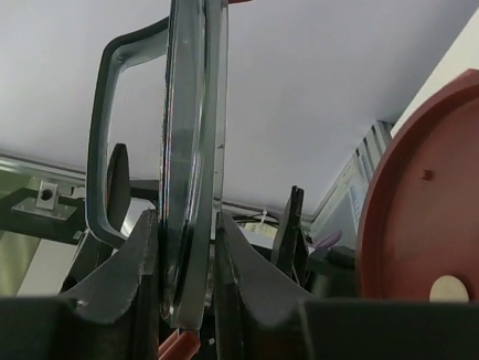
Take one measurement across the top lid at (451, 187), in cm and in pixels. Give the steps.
Physical size: about 8.9 cm
Edge pixels: (451, 83), (451, 275)
Apparent size = 275 - 83 = 192 px
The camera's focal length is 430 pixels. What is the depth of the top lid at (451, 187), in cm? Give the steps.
Depth = focal length * physical size / apparent size = 430 * 8.9 / 192 = 19.9 cm
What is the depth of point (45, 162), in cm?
90.0
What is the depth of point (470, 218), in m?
0.186
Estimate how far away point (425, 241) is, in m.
0.211
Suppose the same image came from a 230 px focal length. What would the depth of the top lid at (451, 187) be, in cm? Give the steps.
Depth = focal length * physical size / apparent size = 230 * 8.9 / 192 = 10.7 cm
